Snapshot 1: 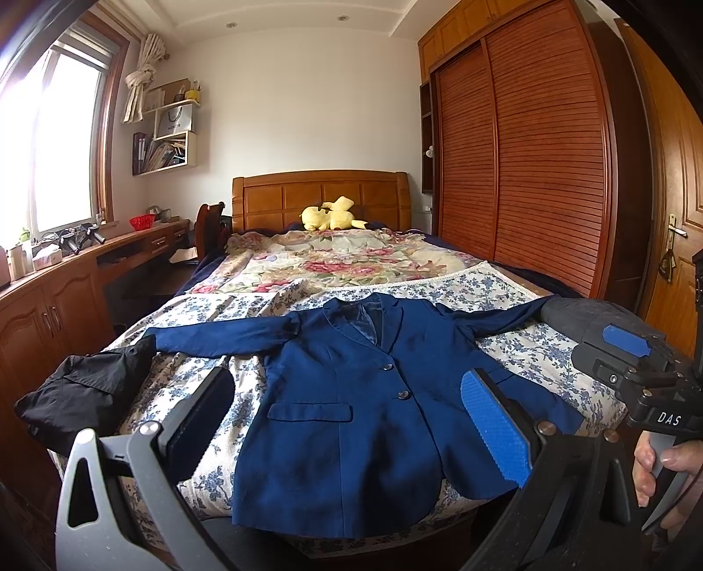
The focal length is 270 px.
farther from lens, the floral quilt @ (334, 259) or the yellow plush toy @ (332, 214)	The yellow plush toy.
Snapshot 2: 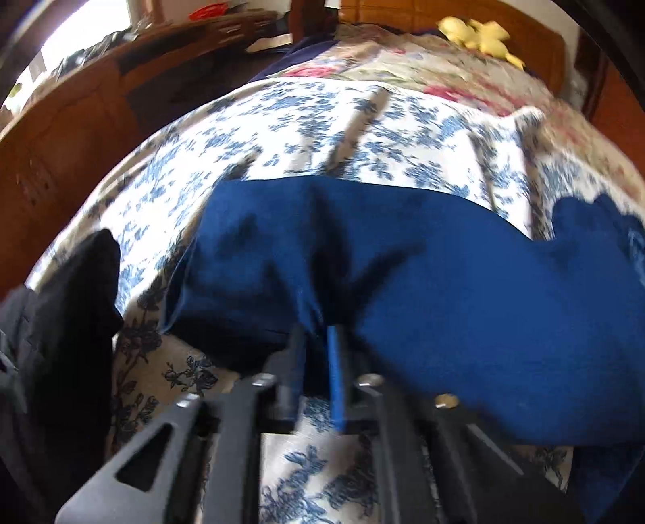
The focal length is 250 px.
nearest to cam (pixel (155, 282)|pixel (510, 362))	Pixel (510, 362).
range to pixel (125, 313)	112 mm.
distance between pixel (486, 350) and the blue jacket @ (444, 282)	40 mm.
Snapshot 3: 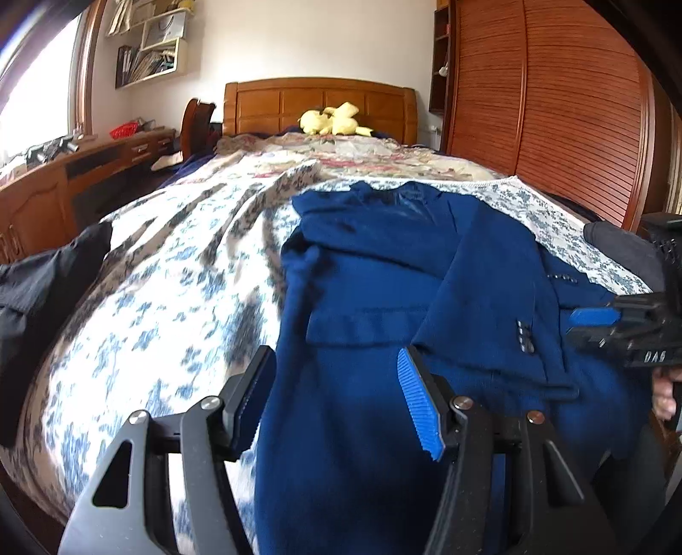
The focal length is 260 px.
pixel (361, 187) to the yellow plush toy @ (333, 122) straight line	1286 mm.
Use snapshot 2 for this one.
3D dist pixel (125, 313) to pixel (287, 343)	102 mm.
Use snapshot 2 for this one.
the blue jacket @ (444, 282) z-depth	109 mm.
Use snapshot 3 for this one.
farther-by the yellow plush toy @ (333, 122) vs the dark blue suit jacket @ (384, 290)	1250 mm.
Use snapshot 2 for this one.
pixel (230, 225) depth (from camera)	123 mm.
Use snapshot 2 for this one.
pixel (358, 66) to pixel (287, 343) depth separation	311 mm.
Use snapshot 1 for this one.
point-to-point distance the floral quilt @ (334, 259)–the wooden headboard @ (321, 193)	858 mm.
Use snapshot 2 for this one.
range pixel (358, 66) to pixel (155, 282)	579 mm.
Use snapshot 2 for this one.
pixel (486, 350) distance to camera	90 mm.
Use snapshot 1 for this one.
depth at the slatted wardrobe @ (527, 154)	908 mm.
